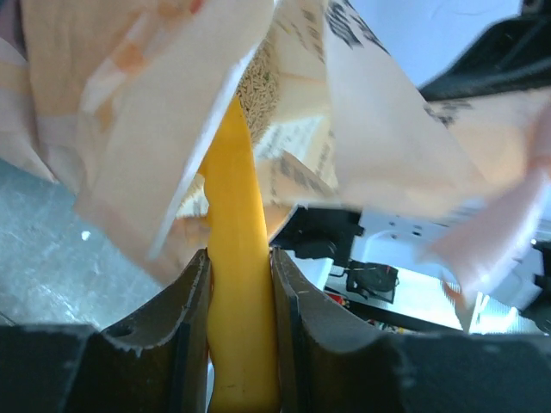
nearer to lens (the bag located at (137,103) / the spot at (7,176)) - the bag located at (137,103)
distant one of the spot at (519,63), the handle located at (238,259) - the spot at (519,63)
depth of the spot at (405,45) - 60.5 cm
